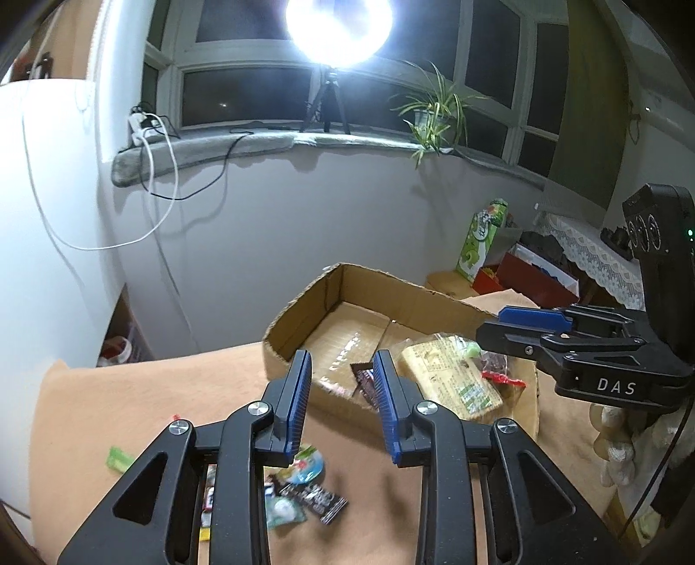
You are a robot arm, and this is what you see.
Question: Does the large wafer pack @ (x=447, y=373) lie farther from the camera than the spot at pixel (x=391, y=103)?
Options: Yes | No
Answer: No

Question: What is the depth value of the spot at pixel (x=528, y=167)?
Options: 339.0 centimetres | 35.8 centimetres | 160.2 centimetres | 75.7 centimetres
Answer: 160.2 centimetres

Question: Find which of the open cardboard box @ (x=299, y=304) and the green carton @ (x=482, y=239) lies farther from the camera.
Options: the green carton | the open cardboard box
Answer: the green carton

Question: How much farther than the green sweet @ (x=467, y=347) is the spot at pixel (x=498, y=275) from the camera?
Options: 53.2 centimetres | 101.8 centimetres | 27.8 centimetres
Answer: 53.2 centimetres

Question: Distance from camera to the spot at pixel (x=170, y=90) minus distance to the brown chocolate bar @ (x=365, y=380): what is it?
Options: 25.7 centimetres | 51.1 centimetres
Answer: 51.1 centimetres

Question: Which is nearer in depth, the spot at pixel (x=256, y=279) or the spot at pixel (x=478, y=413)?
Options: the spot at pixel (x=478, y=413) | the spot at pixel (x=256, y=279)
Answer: the spot at pixel (x=478, y=413)

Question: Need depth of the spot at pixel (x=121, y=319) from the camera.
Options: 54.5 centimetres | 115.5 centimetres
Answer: 54.5 centimetres

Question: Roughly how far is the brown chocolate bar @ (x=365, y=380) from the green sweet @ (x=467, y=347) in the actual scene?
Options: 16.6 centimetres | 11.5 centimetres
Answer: 11.5 centimetres

